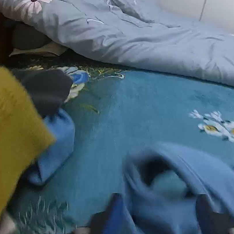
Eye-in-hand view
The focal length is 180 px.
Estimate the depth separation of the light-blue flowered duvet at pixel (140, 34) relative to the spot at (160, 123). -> Looks like 0.202 m.
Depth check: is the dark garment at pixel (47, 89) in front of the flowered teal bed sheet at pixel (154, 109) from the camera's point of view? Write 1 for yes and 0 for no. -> 1
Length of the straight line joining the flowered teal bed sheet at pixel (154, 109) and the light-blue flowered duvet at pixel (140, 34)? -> Estimated: 0.313 m.
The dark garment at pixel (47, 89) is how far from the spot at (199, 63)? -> The distance is about 0.415 m.
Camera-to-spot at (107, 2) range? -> The depth is 0.623 m.
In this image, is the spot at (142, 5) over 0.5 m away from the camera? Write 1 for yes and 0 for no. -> 1
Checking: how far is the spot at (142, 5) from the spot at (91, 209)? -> Somewhere around 0.977 m.
